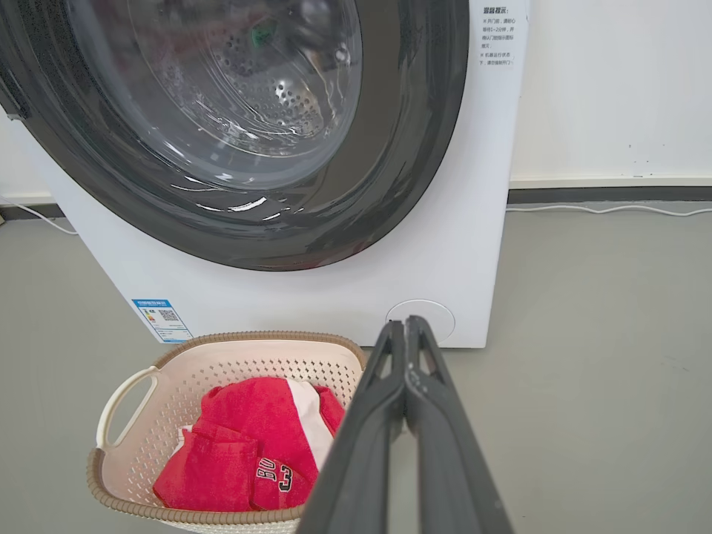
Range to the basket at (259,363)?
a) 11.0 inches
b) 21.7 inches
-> b)
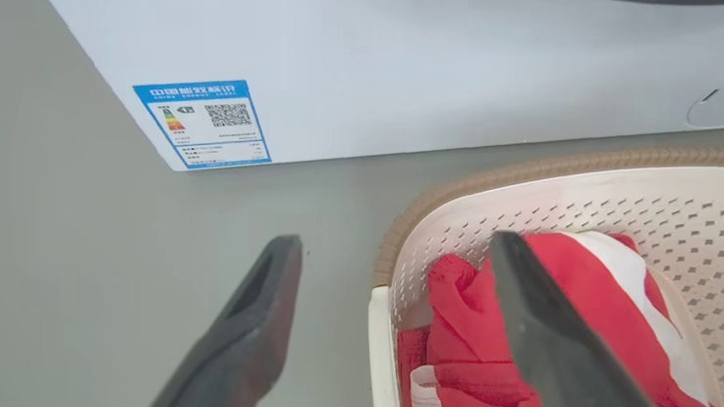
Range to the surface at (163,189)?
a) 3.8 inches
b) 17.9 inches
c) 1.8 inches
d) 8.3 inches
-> b)
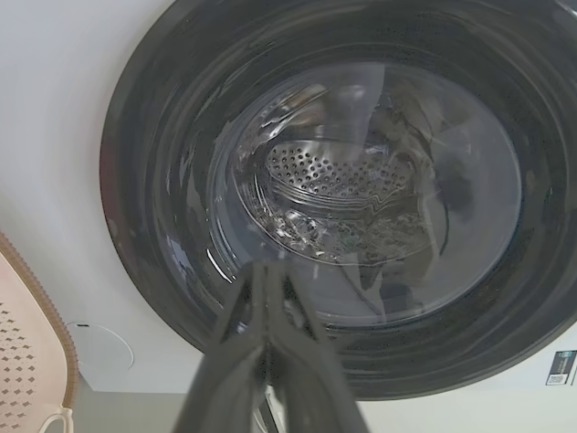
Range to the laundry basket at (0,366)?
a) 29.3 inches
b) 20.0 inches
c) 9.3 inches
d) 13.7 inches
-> b)
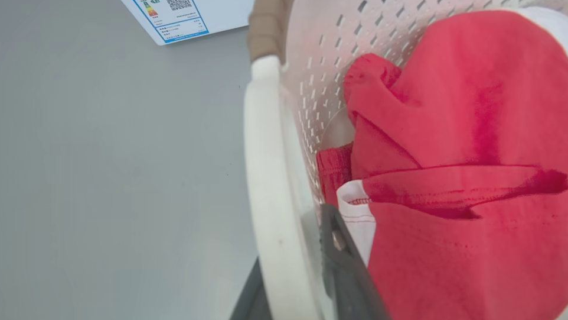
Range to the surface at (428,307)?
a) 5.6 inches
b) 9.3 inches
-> a)
